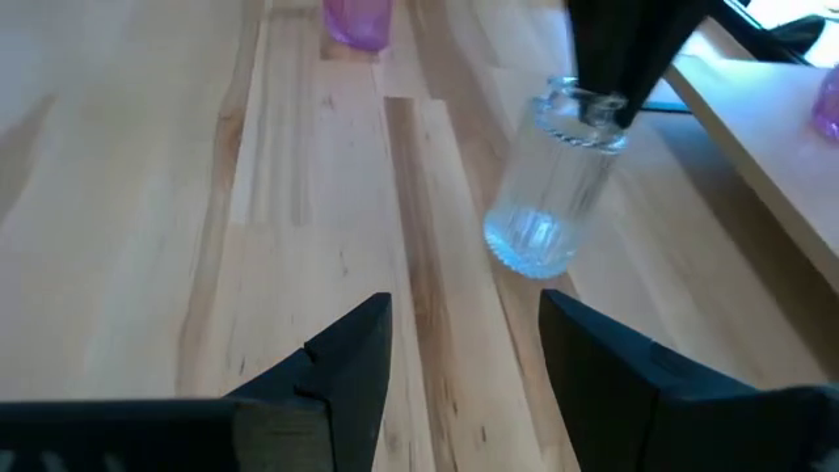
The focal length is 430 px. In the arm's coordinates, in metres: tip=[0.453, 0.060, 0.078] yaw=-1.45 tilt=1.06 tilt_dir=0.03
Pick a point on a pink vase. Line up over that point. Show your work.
Pink vase: pixel (369, 26)
Where the gripper would land: (421, 413)
Offset right in the picture: about -0.047 m
Offset up in the picture: about 0.274 m
Picture right, in the arm's axes = (cos(yaw), sin(yaw)) = (cos(-1.45), sin(-1.45)) = (0.121, -0.993)
Picture up, in the arm's axes = (-sin(yaw), cos(yaw)) = (0.993, 0.121)
Move = offset right * picture right + offset up * picture up = -0.047 * (0.121, -0.993) + 0.274 * (0.993, 0.121) = (0.266, 0.080) m
New position = tip + move = (0.453, 0.060) + (0.266, 0.080) = (0.719, 0.140) m
Length of the move = sqrt(0.266^2 + 0.080^2) = 0.278 m
Lined up already (within 0.02 m)? 0.278 >= 0.02, so no
